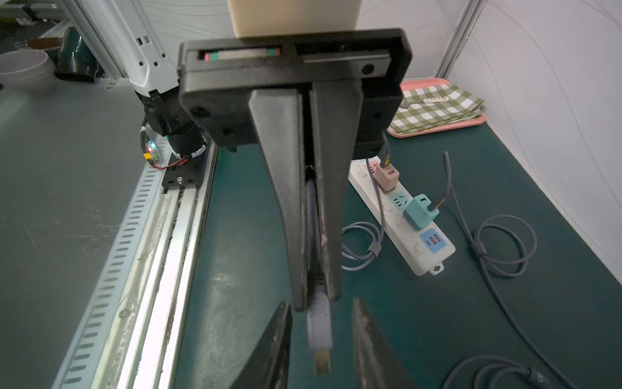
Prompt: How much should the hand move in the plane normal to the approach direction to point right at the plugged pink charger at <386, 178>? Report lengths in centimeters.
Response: right: 11.9 centimeters / down: 6.9 centimeters

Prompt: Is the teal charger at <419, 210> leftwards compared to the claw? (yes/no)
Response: no

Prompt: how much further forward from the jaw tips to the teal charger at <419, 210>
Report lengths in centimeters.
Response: about 24.8 centimeters

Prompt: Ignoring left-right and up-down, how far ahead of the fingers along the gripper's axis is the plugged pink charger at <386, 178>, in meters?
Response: about 0.298 meters

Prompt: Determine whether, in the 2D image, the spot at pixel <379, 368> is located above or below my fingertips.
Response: below

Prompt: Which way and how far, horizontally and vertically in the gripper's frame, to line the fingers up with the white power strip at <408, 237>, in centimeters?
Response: right: 15.3 centimeters / down: 15.1 centimeters

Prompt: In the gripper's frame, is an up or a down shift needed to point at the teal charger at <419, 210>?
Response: down

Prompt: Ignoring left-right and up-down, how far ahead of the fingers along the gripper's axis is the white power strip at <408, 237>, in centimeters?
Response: about 24.4 centimeters

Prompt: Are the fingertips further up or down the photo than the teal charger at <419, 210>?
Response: down

